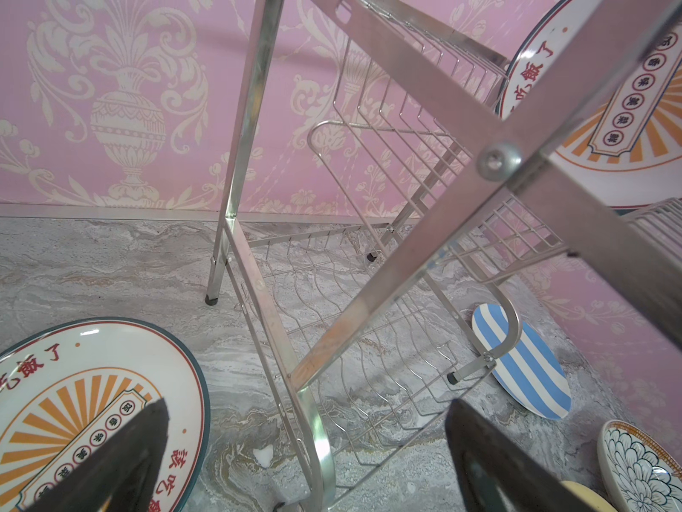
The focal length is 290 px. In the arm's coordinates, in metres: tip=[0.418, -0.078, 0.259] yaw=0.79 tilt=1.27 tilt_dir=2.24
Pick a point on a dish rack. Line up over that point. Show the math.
Dish rack: pixel (356, 324)
Going straight down, the gripper lands at: (206, 500)
Gap right in the image: about 0.036 m
Gap up in the image: about 0.049 m
Image right, in the arm's axes = (cos(yaw), sin(yaw)) = (cos(0.79), sin(0.79)) = (0.704, 0.710)
Image up, in the arm's axes = (-sin(yaw), cos(yaw)) = (-0.710, 0.704)
Move = gap right * image right + gap up * image up = 0.036 * (0.704, 0.710) + 0.049 * (-0.710, 0.704) = (-0.009, 0.060) m
New position = tip + move = (0.418, -0.078) + (-0.009, 0.060) = (0.409, -0.018) m
Length of the move = sqrt((-0.009)^2 + 0.060^2) = 0.061 m
Lined up to begin with (within 0.02 m)? 0.061 >= 0.02, so no
